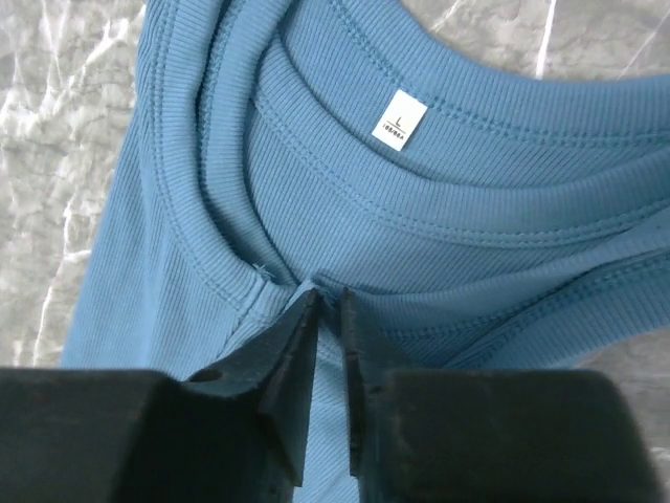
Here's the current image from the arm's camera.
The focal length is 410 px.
Is the ribbed cloth located at (504, 243) to the right of the white label or to the left of it, in the image?
Options: right | left
right
Looking from the ribbed cloth located at (504, 243) in the image, is the white label up or down?
Options: down | up
up
